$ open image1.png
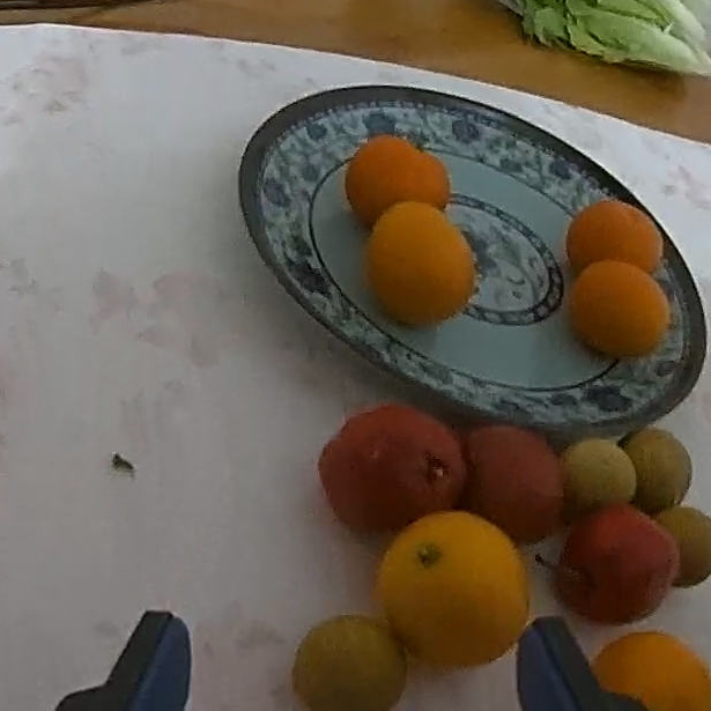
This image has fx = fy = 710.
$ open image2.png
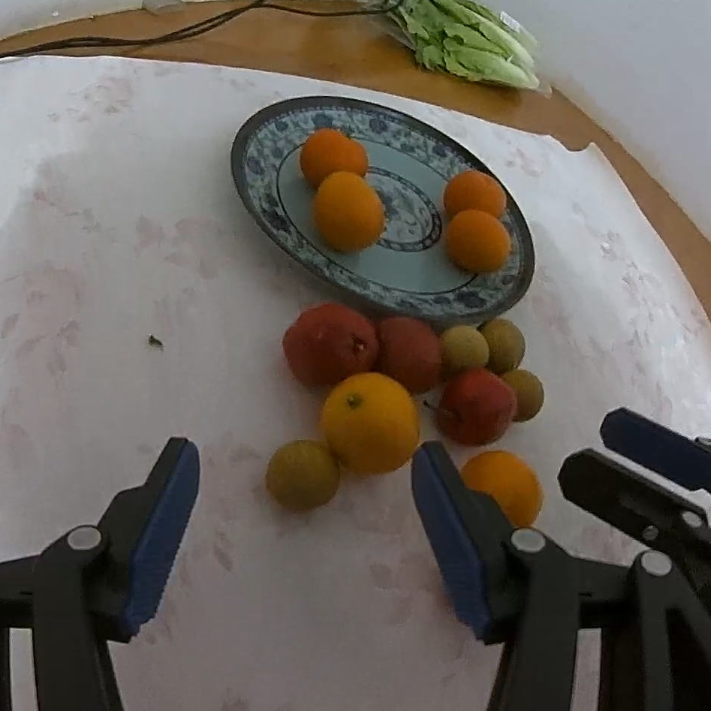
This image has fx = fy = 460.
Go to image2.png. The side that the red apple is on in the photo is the right.
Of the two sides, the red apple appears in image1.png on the right.
